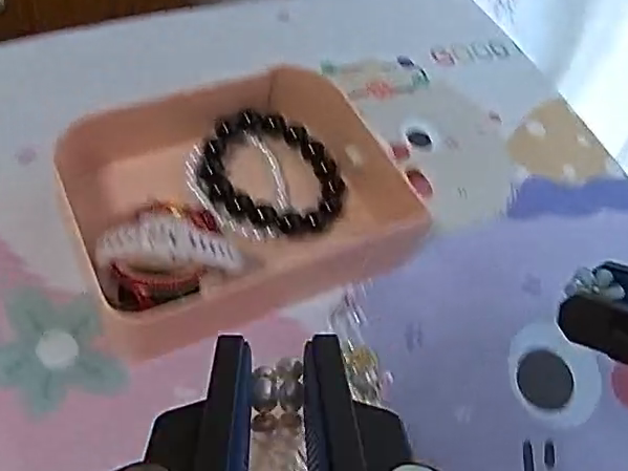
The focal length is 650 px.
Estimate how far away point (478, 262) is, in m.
0.39
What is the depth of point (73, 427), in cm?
28.7
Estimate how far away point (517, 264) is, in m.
0.39
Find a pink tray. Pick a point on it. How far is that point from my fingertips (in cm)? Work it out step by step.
Where the fingertips would meet: pixel (263, 363), depth ≈ 13.1 cm
Pink tray: pixel (120, 162), depth ≈ 38.4 cm
Forward = object depth − fingertip depth = 38.4 − 13.1 = 25.3 cm
Right of the fingertips ≈ -8.7 cm
Down from the fingertips ≈ -5.5 cm
Distance = √(forward² + right² + down²) = √(25.3² + (-8.7)² + (-5.5)²) = 27.3 cm
